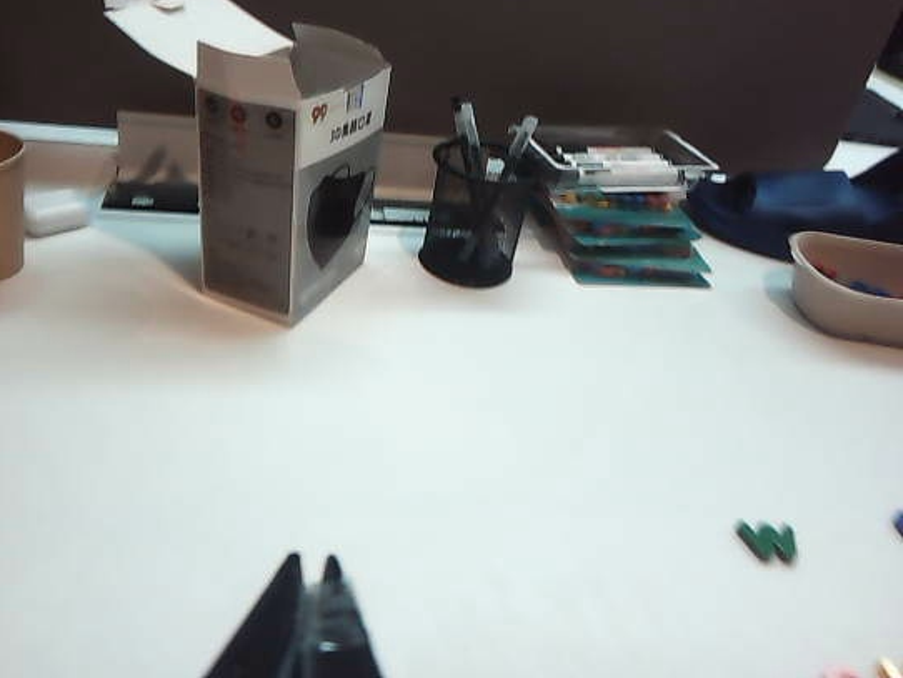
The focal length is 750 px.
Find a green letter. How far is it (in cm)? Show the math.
Location: (767, 542)
Opposite edges: (742, 540), (795, 544)
Apparent size = √((795 − 742)² + (544 − 540)²) = 53 px
Real size ≈ 3.0 cm
Depth = focal length × real size ÷ apparent size = 750 × 3.0 ÷ 53 = 42.5 cm
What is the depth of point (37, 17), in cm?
69.8
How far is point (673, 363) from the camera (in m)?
0.575
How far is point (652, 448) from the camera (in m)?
0.488
